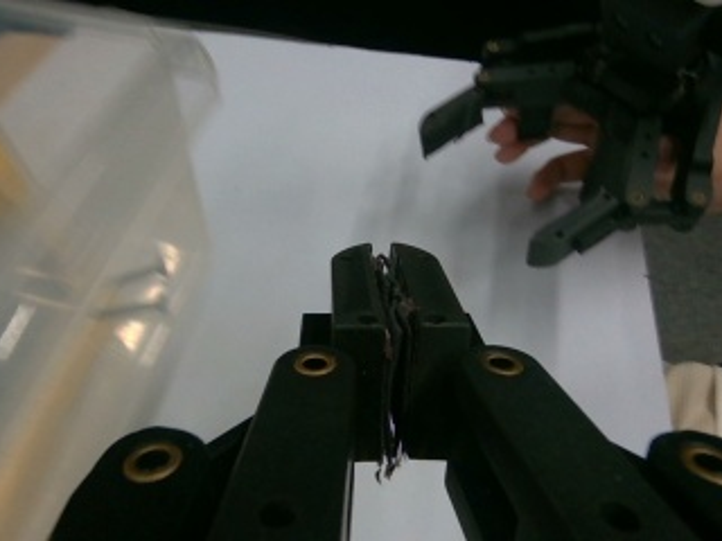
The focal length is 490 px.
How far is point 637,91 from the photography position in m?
0.233

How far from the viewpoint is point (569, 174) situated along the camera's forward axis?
13.10 inches

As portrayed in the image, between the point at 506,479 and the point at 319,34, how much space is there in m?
1.494

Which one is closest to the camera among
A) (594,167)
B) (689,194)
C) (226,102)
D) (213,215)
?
(689,194)

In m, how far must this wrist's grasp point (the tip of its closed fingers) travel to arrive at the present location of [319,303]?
0.185

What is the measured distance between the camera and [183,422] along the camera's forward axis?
252mm

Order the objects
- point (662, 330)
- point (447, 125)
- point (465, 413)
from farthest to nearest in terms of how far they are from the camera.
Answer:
point (662, 330)
point (447, 125)
point (465, 413)

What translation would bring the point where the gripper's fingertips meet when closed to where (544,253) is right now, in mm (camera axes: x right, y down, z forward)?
(75, -15, 99)

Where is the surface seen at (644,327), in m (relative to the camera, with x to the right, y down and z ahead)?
(0.165, 0.034, 0.294)

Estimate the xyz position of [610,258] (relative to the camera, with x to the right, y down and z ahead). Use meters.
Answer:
(0.159, -0.008, 0.321)

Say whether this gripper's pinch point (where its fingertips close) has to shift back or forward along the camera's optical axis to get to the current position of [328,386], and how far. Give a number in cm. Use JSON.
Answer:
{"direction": "back", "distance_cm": 4.5}

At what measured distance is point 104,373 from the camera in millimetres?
264

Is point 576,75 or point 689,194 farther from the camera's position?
point 576,75

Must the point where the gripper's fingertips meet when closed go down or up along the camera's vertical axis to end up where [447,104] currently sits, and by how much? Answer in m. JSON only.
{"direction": "up", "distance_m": 0.093}

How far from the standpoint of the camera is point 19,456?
214 millimetres

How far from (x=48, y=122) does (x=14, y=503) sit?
0.293 m

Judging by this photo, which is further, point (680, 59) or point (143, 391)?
point (143, 391)

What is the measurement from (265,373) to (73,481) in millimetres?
107

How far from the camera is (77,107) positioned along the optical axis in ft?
1.275

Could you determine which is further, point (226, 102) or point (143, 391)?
point (226, 102)

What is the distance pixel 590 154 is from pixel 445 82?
145 mm

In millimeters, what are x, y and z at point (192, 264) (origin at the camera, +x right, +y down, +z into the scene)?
(-108, -4, 308)

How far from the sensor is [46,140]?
36.3cm

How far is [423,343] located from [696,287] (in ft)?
4.215

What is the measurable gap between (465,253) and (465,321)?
0.808ft

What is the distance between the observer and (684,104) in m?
0.227

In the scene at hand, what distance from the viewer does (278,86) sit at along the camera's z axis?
41.1 cm
